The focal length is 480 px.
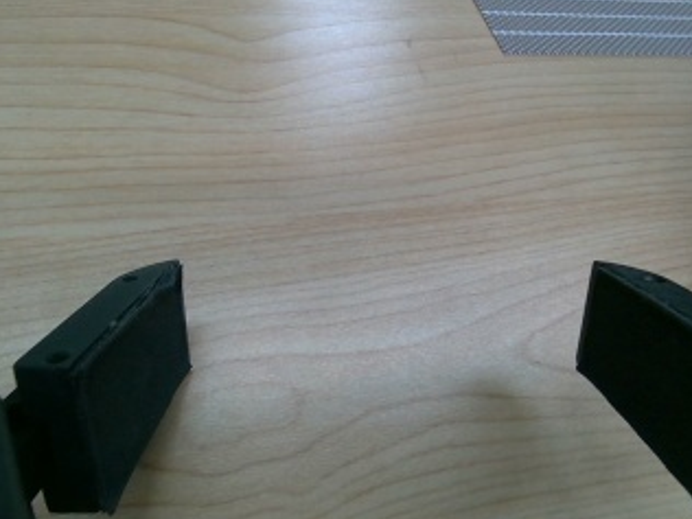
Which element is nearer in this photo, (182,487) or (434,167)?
(182,487)

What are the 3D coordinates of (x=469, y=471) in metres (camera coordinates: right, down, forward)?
(0.026, 0.045, 0.099)

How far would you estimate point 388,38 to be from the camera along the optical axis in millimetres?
170

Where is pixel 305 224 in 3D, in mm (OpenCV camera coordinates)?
(-11, -9, 124)

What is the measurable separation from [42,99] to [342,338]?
10.7 centimetres

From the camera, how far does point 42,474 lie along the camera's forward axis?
62 mm

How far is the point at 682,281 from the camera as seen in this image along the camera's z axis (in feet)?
0.444

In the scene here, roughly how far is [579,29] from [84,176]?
0.192m

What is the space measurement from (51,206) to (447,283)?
0.328 feet

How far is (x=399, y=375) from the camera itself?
0.108 m

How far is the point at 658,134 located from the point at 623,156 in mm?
22

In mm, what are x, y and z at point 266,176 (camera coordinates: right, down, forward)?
(-22, -23, 130)

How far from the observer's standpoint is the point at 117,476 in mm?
67

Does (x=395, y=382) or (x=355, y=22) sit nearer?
(x=395, y=382)

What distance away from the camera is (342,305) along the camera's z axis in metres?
0.114

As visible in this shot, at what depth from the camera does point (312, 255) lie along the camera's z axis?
120 mm

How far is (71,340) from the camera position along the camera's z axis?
63 millimetres

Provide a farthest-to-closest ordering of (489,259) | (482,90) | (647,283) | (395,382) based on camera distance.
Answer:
1. (482,90)
2. (489,259)
3. (395,382)
4. (647,283)

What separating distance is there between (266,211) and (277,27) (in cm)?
7.8

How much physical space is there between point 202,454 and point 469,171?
0.343ft

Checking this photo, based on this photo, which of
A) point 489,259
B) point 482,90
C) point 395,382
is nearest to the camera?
point 395,382

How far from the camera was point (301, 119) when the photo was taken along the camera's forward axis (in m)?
0.143

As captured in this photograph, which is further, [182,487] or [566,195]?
[566,195]
